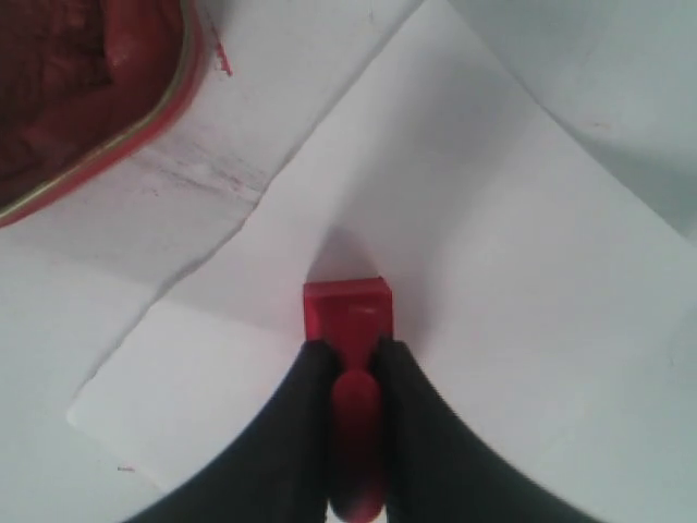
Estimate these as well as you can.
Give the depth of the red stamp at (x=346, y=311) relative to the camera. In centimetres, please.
11.7 centimetres
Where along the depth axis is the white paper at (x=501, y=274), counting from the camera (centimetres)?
14.0 centimetres
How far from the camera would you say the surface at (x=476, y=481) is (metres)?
0.067 metres
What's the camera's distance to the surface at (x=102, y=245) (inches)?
5.2 inches
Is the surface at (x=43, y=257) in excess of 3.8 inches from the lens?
yes
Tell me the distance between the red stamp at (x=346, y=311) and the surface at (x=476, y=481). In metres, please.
0.054 metres
